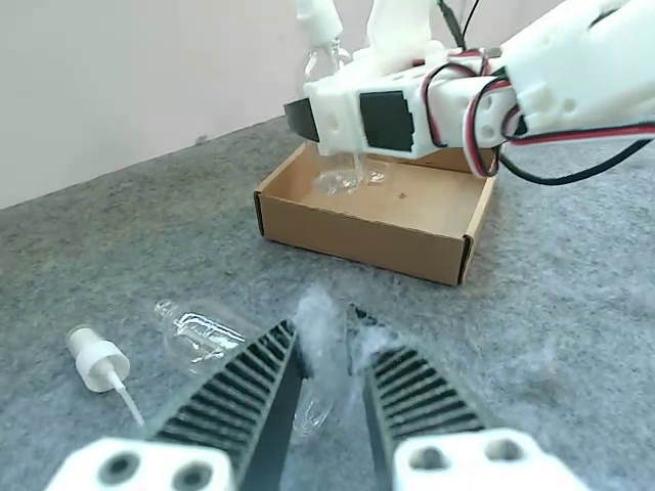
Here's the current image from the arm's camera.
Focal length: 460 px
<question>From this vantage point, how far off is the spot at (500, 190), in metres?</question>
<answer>0.386 metres.</answer>
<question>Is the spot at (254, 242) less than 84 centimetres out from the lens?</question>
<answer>Yes.</answer>
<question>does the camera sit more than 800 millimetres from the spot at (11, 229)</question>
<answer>No.</answer>
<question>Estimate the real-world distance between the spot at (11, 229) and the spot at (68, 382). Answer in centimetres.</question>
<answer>18.9 centimetres.</answer>
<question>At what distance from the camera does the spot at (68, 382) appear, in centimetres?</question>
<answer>25.5 centimetres.</answer>
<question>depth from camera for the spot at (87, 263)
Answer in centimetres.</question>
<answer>33.7 centimetres.</answer>
